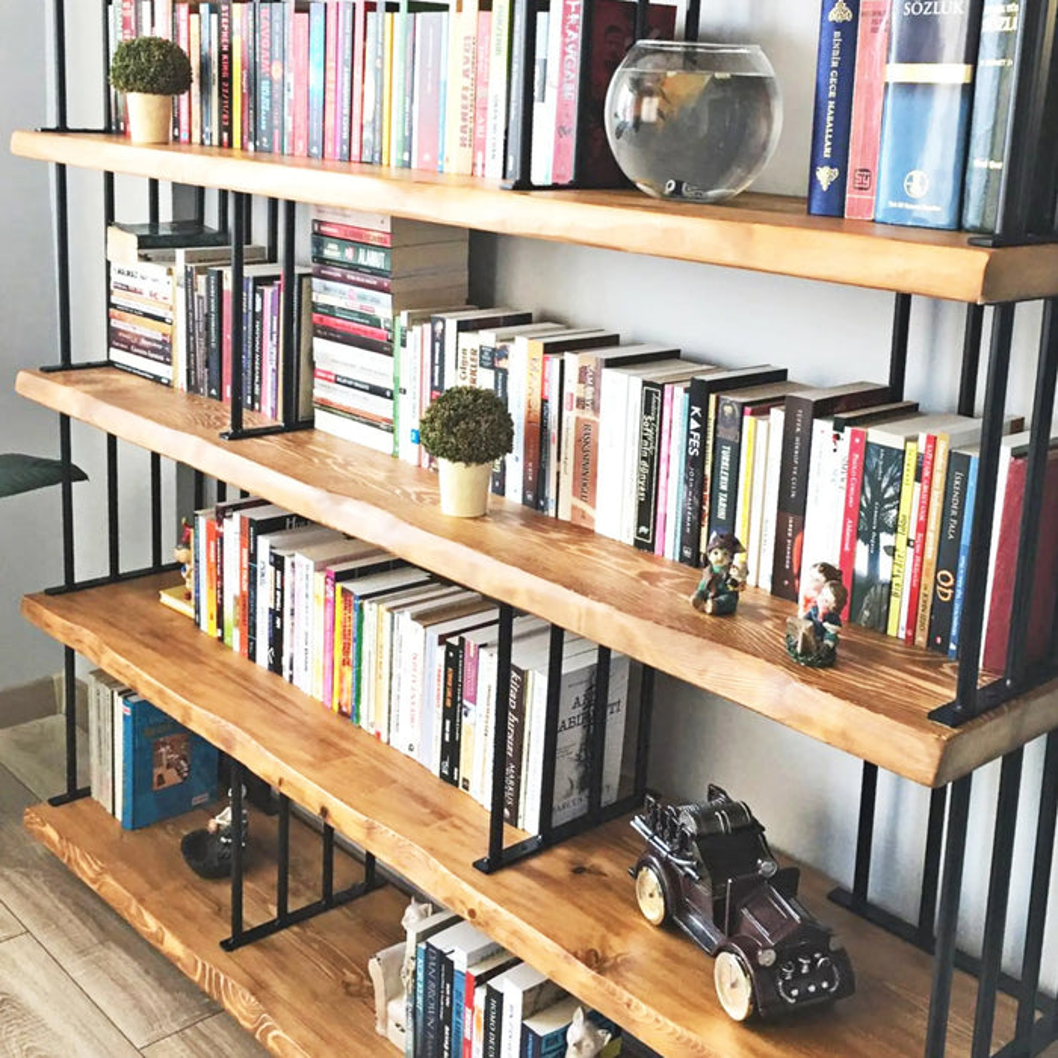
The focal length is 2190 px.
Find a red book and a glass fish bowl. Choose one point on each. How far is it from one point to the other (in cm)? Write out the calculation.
Red book: at (481, 91), depth ≈ 254.6 cm
Glass fish bowl: at (692, 118), depth ≈ 222.9 cm
Gap in the image plane ≈ 24.1 cm
Depth gap = 254.6 - 222.9 = 31.7 cm
Distance = √(gap in the image plane² + depth gap²) = √(24.1² + 31.7²) = 39.8 cm
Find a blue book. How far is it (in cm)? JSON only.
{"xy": [963, 556], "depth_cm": 214.5}
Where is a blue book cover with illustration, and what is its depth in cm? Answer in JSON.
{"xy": [162, 765], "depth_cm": 336.2}
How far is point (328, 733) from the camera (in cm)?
288.1
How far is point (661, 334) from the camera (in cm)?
267.9
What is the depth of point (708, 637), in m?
2.203
